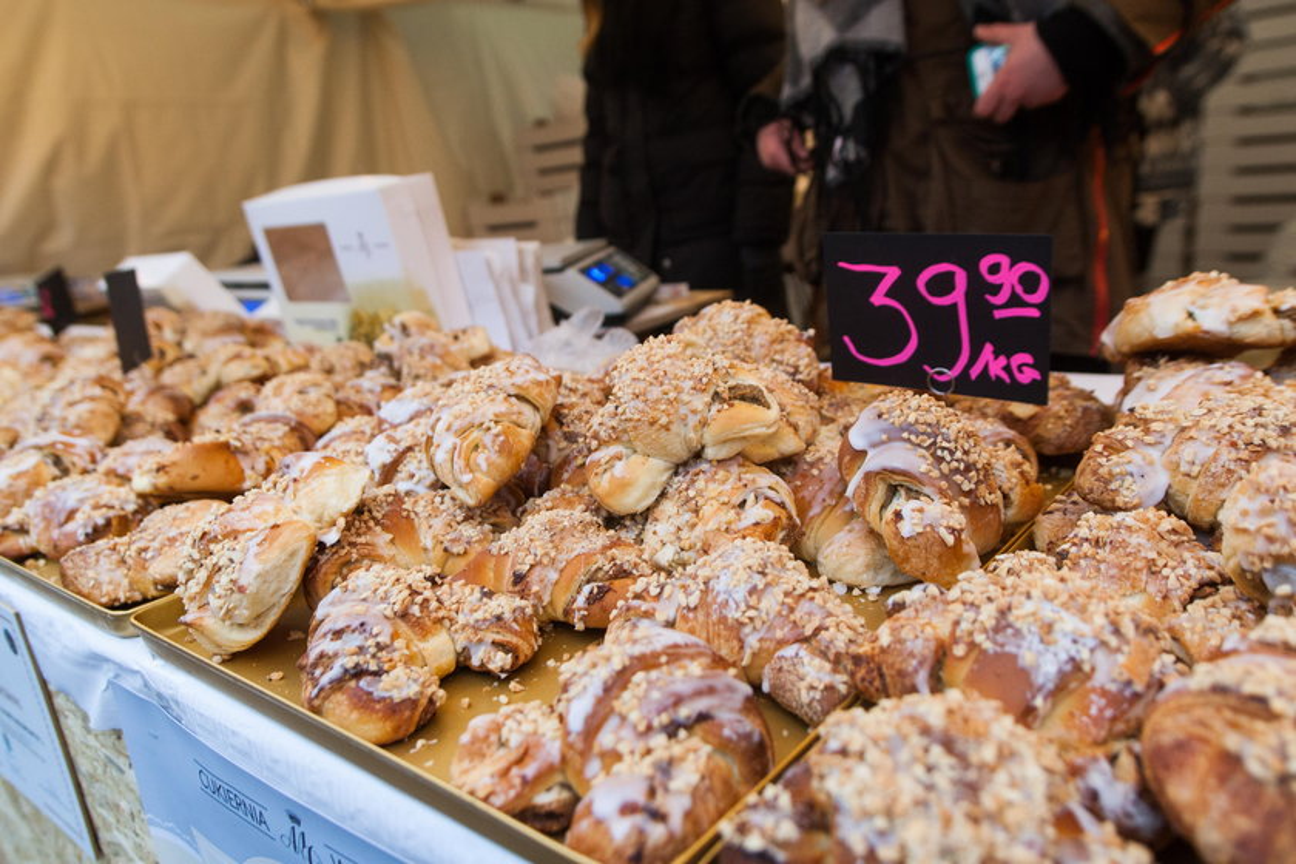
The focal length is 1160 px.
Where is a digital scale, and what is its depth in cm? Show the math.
Location: (596, 278)
Edges: (542, 264), (656, 289)
Size in the image = √((656 − 542)² + (289 − 264)²) = 117 px
Actual size ≈ 14.3 cm
Distance = focal length × actual size / size in the image = 1160 × 14.3 / 117 = 141.8 cm
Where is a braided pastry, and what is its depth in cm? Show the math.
Location: (1025, 648)
Edges: (883, 627), (1164, 670)
Size in the image = √((1164 − 883)² + (670 − 627)²) = 284 px
Actual size ≈ 14.2 cm
Distance = focal length × actual size / size in the image = 1160 × 14.2 / 284 = 58.0 cm
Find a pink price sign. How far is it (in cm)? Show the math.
Location: (941, 312)
Edges: (827, 295), (1048, 327)
Size in the image = √((1048 − 827)² + (327 − 295)²) = 223 px
Actual size ≈ 15.3 cm
Distance = focal length × actual size / size in the image = 1160 × 15.3 / 223 = 79.6 cm
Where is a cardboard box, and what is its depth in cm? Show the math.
Location: (357, 255)
Edges: (253, 239), (457, 267)
Size in the image = √((457 − 253)² + (267 − 239)²) = 206 px
Actual size ≈ 22.6 cm
Distance = focal length × actual size / size in the image = 1160 × 22.6 / 206 = 127.3 cm
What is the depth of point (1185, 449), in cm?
72.2
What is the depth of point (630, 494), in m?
0.784
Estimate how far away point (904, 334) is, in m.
0.817
